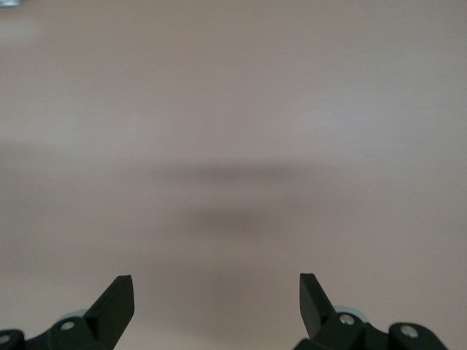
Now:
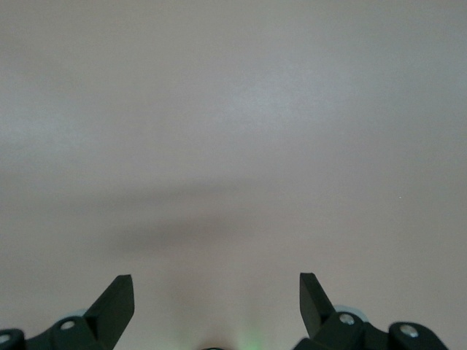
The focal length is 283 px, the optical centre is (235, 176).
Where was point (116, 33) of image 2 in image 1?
[187, 53]
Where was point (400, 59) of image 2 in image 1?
out of view
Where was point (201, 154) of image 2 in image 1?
[276, 220]
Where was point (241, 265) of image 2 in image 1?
out of view
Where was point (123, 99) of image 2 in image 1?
[186, 136]
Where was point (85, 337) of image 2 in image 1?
on the gripper
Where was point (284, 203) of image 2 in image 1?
[384, 307]
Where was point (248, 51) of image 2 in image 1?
[363, 88]
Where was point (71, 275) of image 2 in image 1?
hidden
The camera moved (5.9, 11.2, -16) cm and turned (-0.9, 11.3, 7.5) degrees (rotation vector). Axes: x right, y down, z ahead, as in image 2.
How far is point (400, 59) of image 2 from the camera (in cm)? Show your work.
Same point in image 1: out of view, so can't triangulate
Estimated depth ≈ 60.1 cm
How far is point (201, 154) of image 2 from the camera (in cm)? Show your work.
Same point in image 1: (276, 220)
Lens distortion: small
Corrected for the turn = (276, 220) rotated by (0.9, -11.3, -7.5) degrees = (225, 213)
Parallax in y = 213 - 154 = 59 px
Pixels from centre = 213 - 176 = 37 px
Depth = (focal length * move down - pixels from centre * move ahead) / parallax = (283 * 11.2 - 37 * (-16)) / 59 = (3169.6 - (-592)) / 59 = 3761.6 / 59 = 63.8 cm
